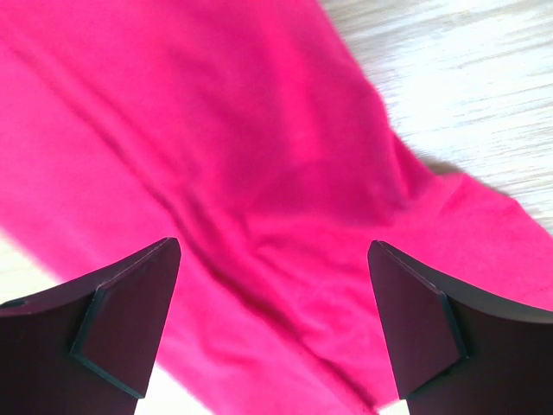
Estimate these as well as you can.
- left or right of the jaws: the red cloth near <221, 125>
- Left, I think.
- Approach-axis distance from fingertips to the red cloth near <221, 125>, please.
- 6.2 centimeters from the fingertips.
